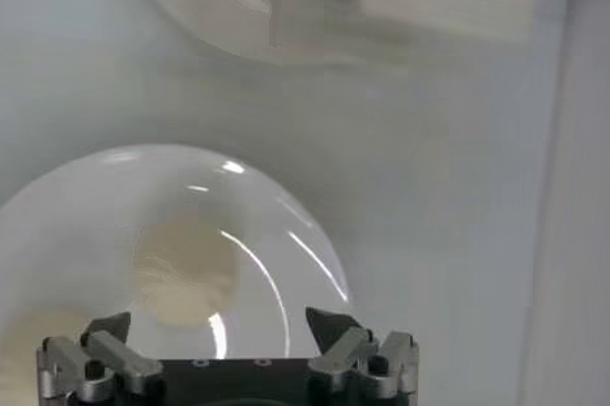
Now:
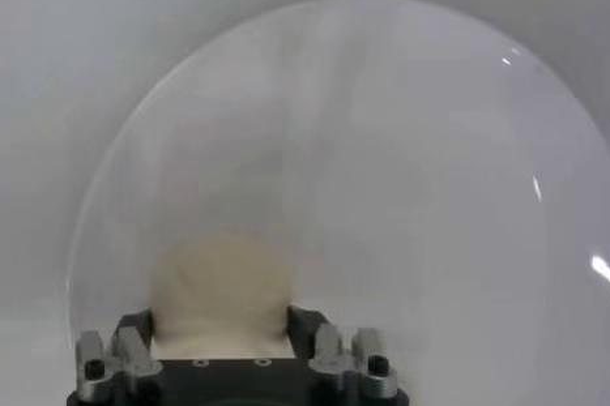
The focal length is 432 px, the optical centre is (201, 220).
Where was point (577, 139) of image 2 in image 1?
[318, 251]
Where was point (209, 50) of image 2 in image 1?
[49, 179]
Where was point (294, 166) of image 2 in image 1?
[117, 261]
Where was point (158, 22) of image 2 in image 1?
[19, 147]
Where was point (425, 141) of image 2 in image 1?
[216, 246]
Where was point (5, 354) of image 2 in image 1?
out of view
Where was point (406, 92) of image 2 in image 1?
[202, 212]
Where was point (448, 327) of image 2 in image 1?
hidden
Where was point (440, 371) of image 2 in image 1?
out of view
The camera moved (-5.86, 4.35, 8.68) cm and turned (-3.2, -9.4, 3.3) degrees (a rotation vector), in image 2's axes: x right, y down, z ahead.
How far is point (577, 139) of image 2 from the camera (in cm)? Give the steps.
Match in image 1: (318, 251)
Lens distortion: small
Corrected for the turn = (318, 251) rotated by (3.2, 9.4, -3.3) degrees = (399, 219)
Disparity in x = 399 − 577 = -178 px
Pixels from centre = 399 − 201 = 198 px
Depth = (focal length × move right − pixels from centre × move ahead) ÷ disparity = (432 × (-5.86) − 198 × 8.68) ÷ (-178) = (-2531.52 − 1718.64) ÷ (-178) = -4250.16 ÷ (-178) = 23.9 cm
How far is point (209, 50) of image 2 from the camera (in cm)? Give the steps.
Match in image 1: (49, 179)
Lens distortion: small
Corrected for the turn = (49, 179) rotated by (3.2, 9.4, -3.3) degrees = (122, 163)
Disparity in y = 163 − 50 = 113 px
Pixels from centre = 163 − 220 = -57 px
Depth = (focal length × move down − pixels from centre × move ahead) ÷ disparity = (432 × 4.35 − (-57) × 8.68) ÷ 113 = (1879.2 − (-494.76)) ÷ 113 = 2373.96 ÷ 113 = 21.0 cm
